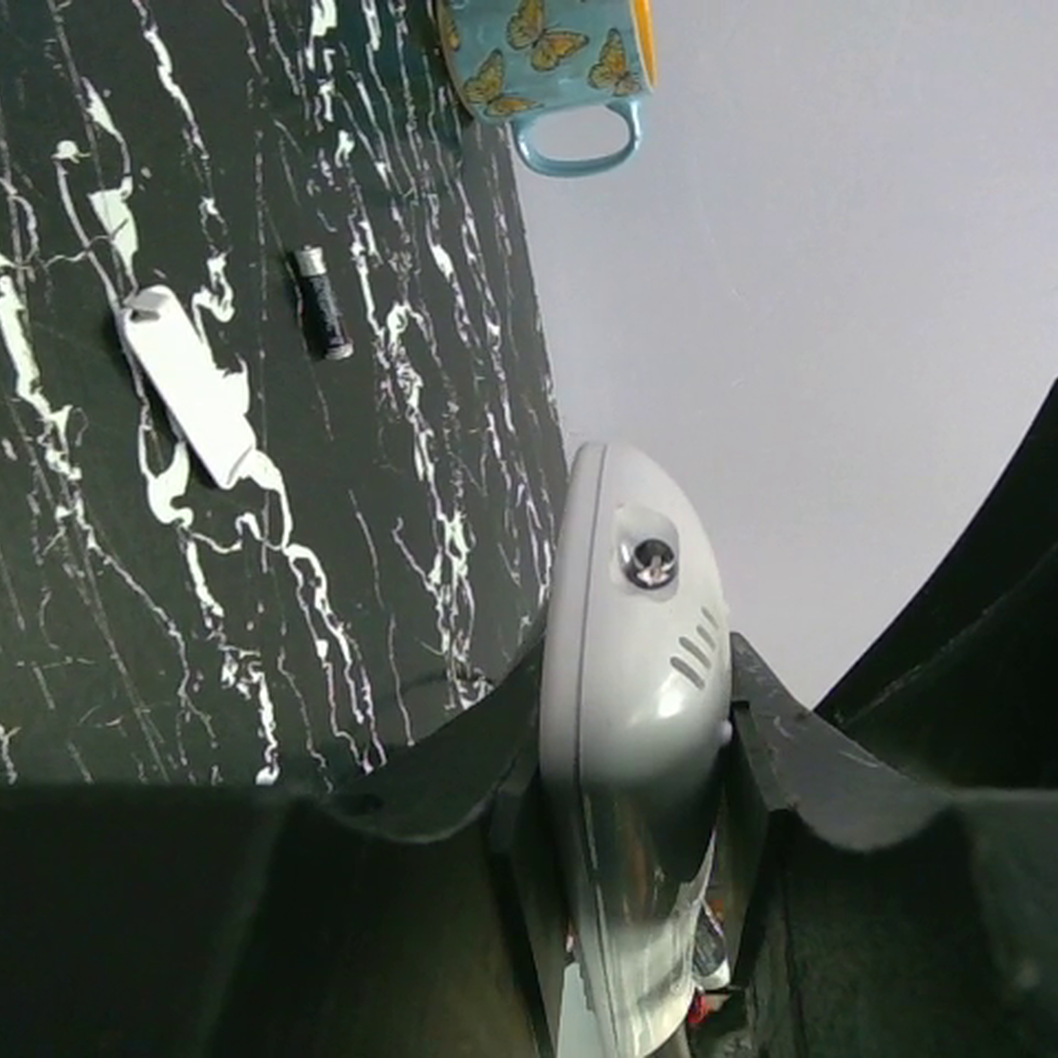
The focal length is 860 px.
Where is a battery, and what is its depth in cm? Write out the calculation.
Pixel: (316, 287)
Endpoints: (304, 250), (341, 359)
Size in pixels = √((341 - 304)² + (359 - 250)²) = 115 px
Actual size ≈ 4.2 cm
Depth = focal length × actual size / size in pixels = 860 × 4.2 / 115 = 31.4 cm
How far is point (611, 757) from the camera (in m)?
0.082
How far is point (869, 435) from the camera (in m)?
0.720
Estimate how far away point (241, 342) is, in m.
0.287
